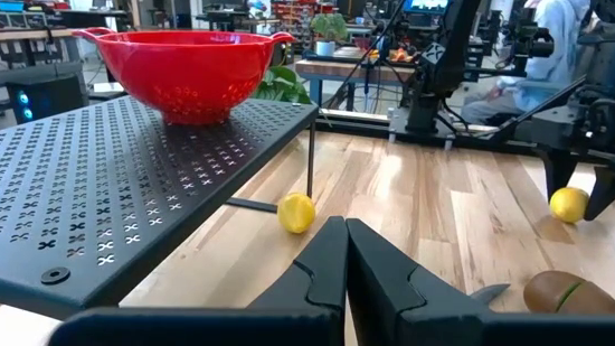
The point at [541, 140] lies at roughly 416 millimeters from the camera.
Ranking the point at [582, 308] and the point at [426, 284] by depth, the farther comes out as the point at [582, 308].
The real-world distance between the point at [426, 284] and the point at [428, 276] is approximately 4 millimeters.
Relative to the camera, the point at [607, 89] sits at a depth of 390 millimeters.
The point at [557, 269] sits 365 millimeters from the camera.
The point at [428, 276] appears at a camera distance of 68 millimeters.
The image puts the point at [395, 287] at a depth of 64 millimeters.
